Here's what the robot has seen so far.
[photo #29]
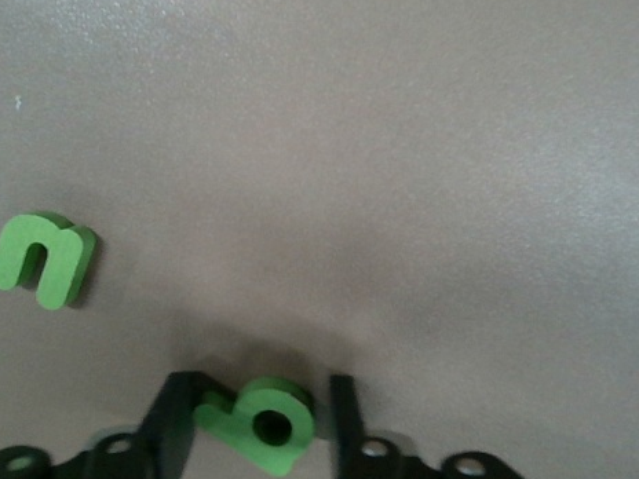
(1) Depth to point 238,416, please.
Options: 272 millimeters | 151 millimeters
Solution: 151 millimeters
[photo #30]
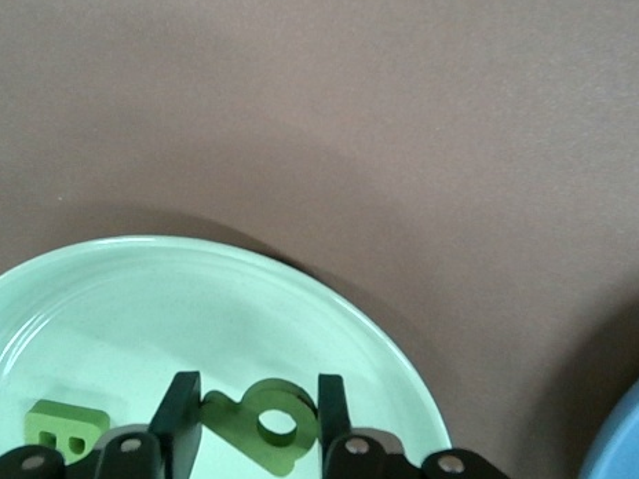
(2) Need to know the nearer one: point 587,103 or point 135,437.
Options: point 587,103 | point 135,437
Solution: point 135,437
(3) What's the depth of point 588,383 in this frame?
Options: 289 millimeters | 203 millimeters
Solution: 203 millimeters
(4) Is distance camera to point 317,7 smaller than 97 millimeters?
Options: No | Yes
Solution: No
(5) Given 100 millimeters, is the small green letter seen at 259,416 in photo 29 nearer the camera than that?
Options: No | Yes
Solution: No
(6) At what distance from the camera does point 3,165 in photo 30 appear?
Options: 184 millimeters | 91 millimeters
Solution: 184 millimeters
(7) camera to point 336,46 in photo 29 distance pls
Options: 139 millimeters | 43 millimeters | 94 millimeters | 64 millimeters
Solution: 139 millimeters
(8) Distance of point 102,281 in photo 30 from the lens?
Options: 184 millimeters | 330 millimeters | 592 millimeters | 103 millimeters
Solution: 184 millimeters
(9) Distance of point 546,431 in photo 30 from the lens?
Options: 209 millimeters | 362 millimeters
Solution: 209 millimeters
